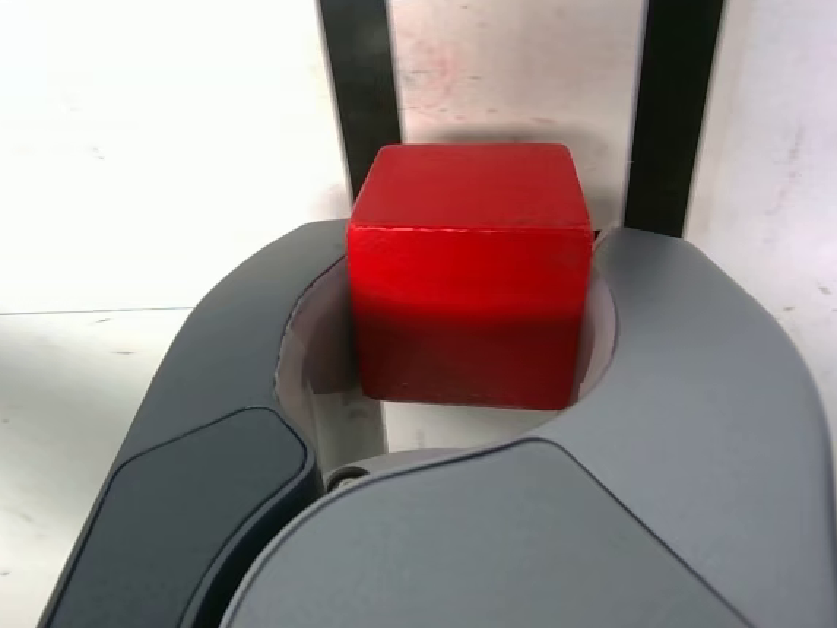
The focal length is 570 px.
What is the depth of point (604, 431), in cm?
6.4
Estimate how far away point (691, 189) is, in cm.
16.0
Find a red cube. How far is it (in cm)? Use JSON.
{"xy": [469, 234], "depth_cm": 9.3}
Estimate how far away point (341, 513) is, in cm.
5.9
